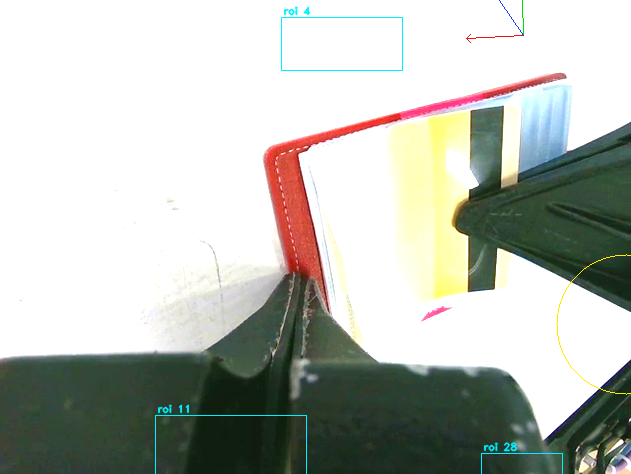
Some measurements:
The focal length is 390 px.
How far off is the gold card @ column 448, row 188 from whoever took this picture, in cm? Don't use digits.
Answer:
sixteen centimetres
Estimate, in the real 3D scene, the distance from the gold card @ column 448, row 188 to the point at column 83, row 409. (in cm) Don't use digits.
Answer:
sixteen centimetres
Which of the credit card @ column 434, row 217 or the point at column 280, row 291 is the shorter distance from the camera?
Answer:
the point at column 280, row 291
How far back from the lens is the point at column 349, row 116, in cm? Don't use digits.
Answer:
fourteen centimetres
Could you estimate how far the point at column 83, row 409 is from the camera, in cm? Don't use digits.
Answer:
three centimetres
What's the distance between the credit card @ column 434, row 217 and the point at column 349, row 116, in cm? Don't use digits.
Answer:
six centimetres
